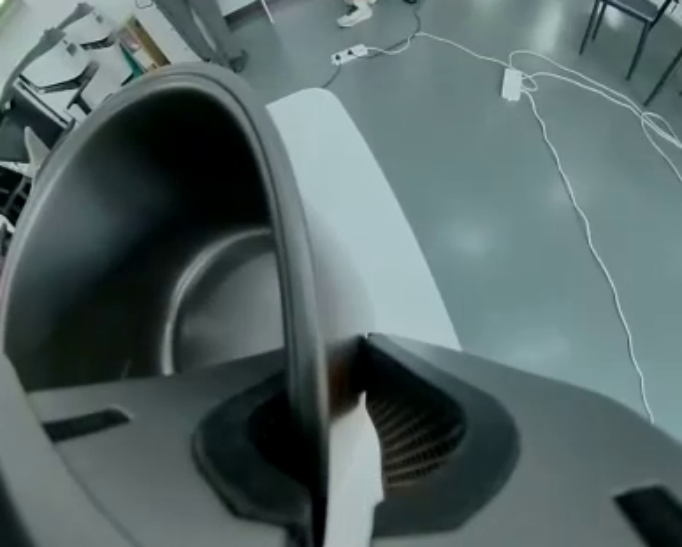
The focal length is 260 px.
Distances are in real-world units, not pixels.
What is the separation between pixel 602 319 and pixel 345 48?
1.953 meters

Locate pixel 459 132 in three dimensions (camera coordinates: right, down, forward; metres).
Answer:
(0.511, -0.592, 0.961)

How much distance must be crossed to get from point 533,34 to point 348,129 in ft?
6.258

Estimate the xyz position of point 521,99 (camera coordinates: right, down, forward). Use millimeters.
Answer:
(855, -790, 903)

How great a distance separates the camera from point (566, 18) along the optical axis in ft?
2.996

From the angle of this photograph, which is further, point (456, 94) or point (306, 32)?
point (306, 32)

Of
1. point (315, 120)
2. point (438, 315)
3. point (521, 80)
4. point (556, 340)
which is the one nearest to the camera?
point (438, 315)

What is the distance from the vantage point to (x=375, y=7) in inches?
54.47

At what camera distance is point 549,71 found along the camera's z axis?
0.888m

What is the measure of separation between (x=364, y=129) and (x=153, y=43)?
2258 millimetres

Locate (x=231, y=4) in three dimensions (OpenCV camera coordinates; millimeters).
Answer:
(-1239, -2614, 1754)

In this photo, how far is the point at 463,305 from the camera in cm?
82.7

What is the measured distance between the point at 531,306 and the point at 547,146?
687 mm

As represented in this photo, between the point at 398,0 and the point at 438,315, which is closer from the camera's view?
the point at 438,315

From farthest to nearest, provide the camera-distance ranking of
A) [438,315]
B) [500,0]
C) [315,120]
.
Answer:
[500,0] → [315,120] → [438,315]

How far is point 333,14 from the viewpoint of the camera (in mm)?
1481

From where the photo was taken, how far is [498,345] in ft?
2.521

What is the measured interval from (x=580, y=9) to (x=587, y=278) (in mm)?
2246

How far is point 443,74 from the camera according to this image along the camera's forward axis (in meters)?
1.057

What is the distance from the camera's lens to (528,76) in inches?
35.97

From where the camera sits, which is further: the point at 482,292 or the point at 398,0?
the point at 398,0

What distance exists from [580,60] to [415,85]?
3.518 feet

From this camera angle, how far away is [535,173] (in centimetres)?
83.0
